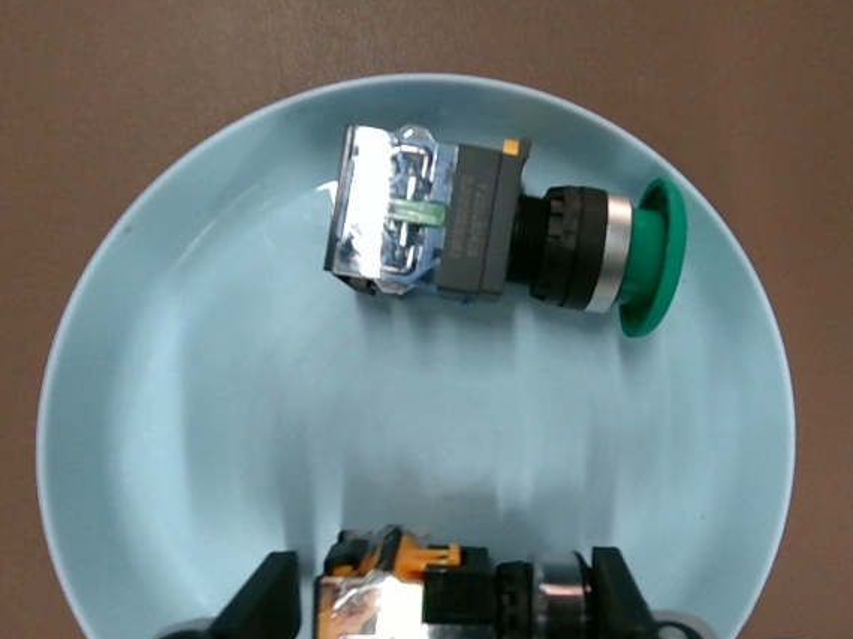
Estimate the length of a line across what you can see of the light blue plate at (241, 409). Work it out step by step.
Physical size ≈ 17.7 cm
Edge pixels: (45, 378), (783, 351)
Size in the image = sqrt((783 - 45)^2 + (378 - 351)^2) = 738 px
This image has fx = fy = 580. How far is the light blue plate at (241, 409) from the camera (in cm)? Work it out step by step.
Depth = focal length * physical size / size in the image = 580 * 17.7 / 738 = 13.9 cm
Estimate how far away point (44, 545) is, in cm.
15.4
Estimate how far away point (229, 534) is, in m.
0.15
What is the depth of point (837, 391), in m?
0.17
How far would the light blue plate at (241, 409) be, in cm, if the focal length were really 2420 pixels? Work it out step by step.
Depth = focal length * physical size / size in the image = 2420 * 17.7 / 738 = 58.0 cm
